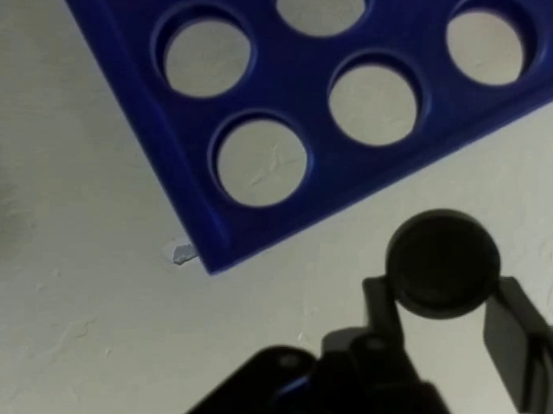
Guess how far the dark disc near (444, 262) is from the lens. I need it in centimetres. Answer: The range from the camera to the dark disc near (444, 262) is 16.9 cm.
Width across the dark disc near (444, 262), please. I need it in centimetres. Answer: Measured across, the dark disc near (444, 262) comes to 3.2 cm.
